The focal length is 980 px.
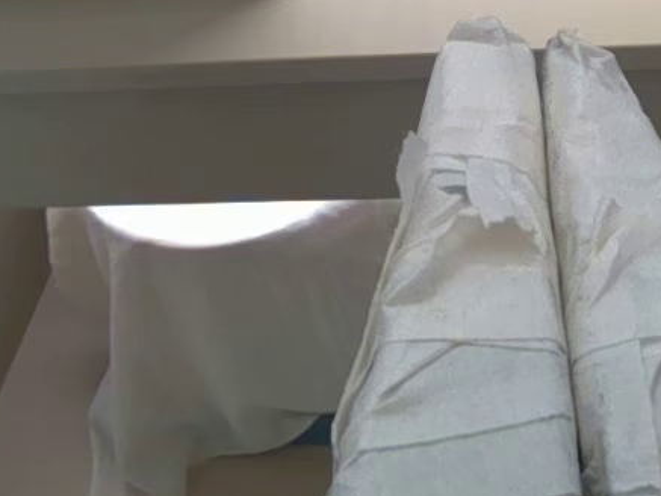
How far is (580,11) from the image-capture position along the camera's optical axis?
451mm

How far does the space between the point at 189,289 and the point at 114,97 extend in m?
0.293

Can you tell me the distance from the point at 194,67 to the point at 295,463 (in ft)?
1.601

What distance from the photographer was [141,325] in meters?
0.792

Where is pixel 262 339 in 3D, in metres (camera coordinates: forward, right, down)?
(0.782, -0.050, 0.068)

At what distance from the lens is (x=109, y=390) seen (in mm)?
888

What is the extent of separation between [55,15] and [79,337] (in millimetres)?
545

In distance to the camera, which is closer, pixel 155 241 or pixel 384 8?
pixel 384 8

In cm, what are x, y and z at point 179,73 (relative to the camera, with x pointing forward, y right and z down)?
(46.9, -7.0, -8.2)

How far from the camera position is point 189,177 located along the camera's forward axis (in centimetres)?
52.6

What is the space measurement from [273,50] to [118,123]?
90 millimetres

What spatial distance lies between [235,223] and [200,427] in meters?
0.198

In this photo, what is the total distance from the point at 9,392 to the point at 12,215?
0.165 metres

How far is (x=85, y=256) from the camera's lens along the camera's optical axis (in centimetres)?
83.9

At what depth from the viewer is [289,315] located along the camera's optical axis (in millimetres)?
766

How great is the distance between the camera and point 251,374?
805 millimetres

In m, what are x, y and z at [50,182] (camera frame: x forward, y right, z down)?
(0.541, -0.146, -0.036)

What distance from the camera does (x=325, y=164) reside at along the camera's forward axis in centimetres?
50.6

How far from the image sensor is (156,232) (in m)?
0.748

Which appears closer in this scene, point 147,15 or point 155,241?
point 147,15
